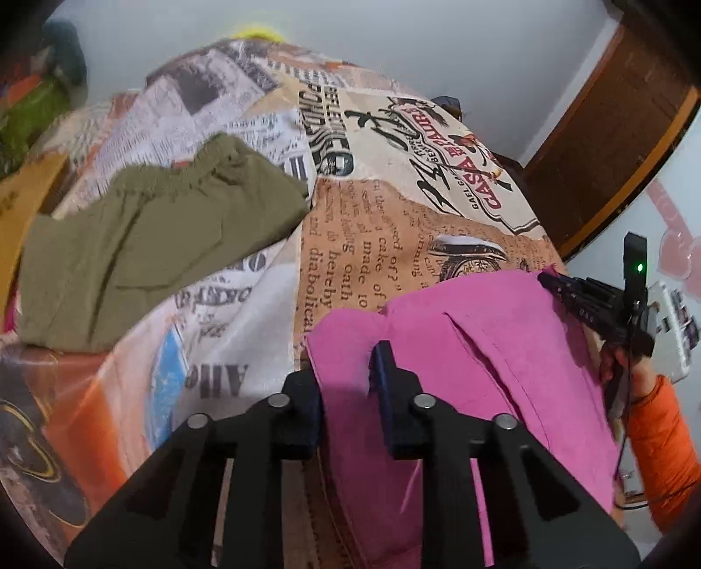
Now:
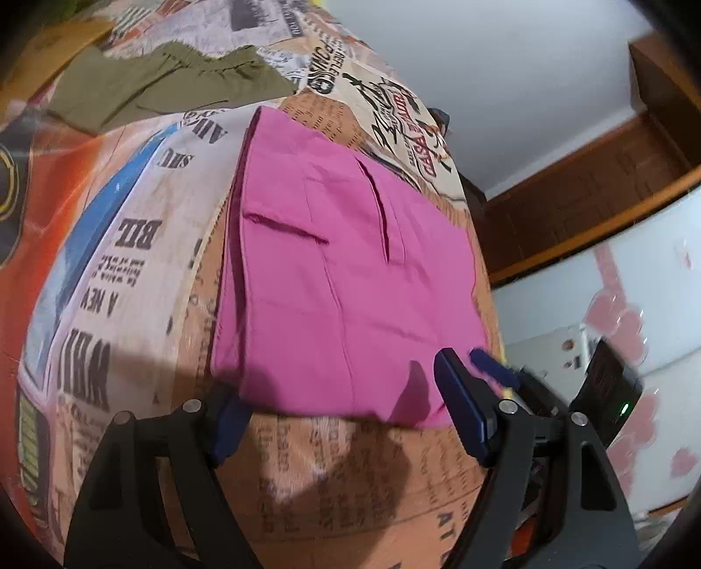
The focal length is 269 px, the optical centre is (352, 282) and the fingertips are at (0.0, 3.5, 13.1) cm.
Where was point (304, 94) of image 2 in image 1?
[324, 197]
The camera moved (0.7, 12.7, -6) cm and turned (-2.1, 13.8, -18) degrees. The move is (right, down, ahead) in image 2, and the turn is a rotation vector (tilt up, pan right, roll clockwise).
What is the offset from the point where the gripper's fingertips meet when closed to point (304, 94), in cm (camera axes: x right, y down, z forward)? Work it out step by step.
Same point in image 1: (324, 197)
Lens distortion: too large to triangulate
Depth by eye ≈ 23.9 cm
Right of the camera ≈ -5.2 cm
Down from the camera ≈ -20.5 cm
From the fingertips = (right, down, depth) - fingertips = (-5.2, -20.5, 23.9) - (0.0, 3.5, 13.1) = (-5.2, -24.0, 10.8) cm
Between the fingers? no
